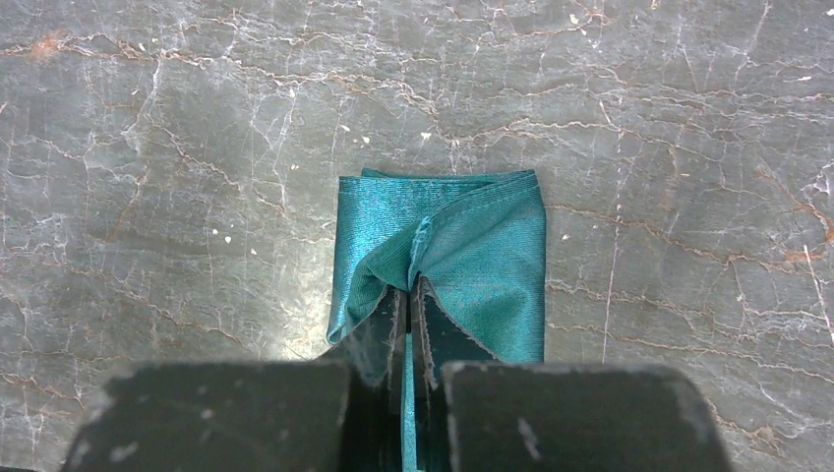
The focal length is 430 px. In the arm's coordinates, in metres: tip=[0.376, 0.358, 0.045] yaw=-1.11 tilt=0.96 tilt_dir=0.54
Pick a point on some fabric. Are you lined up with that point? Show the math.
Fabric: pixel (449, 228)
Spot straight below the gripper: (419, 282)
Error right in the picture: about 0.014 m
Error up in the picture: about 0.022 m
Picture right, in the arm's axes = (cos(yaw), sin(yaw)) = (cos(-1.11), sin(-1.11)) = (0.445, -0.896)
Picture up, in the arm's axes = (-sin(yaw), cos(yaw)) = (0.896, 0.445)
Move = error right * picture right + error up * picture up = 0.014 * (0.445, -0.896) + 0.022 * (0.896, 0.445) = (0.026, -0.003) m
Target = tip + move = (0.376, 0.358) + (0.026, -0.003) = (0.402, 0.355) m
Distance to move = sqrt(0.026^2 + (-0.003)^2) = 0.026 m
Lined up (within 0.02 m)? 0.026 >= 0.02, so no
